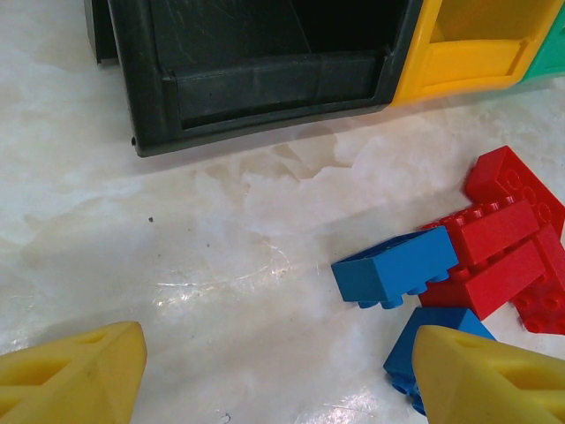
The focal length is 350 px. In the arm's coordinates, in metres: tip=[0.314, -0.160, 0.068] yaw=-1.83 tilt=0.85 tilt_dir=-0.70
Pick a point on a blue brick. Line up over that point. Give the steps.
Blue brick: pixel (397, 266)
Spot straight below the gripper: (220, 334)
Error right in the image ≈ 0.066 m
Error up in the image ≈ 0.028 m
Image right, in the arm's axes = (cos(yaw), sin(yaw)) = (cos(-1.83), sin(-1.83)) = (-0.256, -0.967)
Image up, in the arm's axes = (-sin(yaw), cos(yaw)) = (0.967, -0.256)
Move = error right · image right + error up · image up = 0.066 · (-0.256, -0.967) + 0.028 · (0.967, -0.256) = (0.010, -0.071) m
Target = tip + move = (0.314, -0.160) + (0.010, -0.071) = (0.324, -0.231) m
Length of the move = √(0.010² + (-0.071)²) = 0.072 m
Lined up already (within 0.02 m)? 0.072 ≥ 0.02, so no
